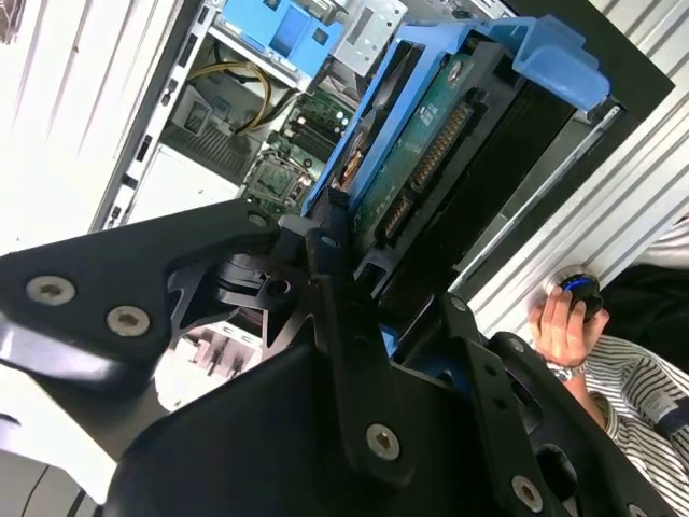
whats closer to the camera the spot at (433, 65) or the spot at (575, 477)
the spot at (575, 477)
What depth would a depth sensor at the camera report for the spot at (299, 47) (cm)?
33.0 cm
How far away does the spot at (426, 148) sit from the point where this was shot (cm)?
11.5 cm
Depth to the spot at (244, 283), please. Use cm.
10.7 cm
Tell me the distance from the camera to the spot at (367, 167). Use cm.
15.4 cm
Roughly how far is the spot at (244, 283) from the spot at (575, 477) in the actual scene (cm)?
8.6 cm
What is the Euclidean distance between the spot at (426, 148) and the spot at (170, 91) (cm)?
30.0 cm
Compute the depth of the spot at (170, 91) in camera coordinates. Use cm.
34.4 cm
